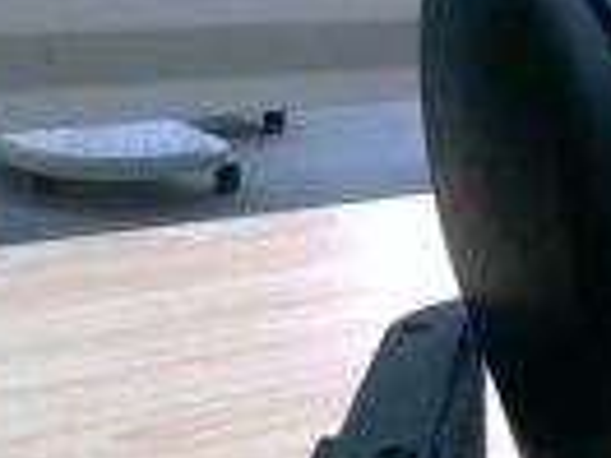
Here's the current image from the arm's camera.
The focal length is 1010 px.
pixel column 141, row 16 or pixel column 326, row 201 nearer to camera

pixel column 141, row 16

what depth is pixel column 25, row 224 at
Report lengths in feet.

around 6 feet

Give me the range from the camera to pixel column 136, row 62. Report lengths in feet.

around 5 feet

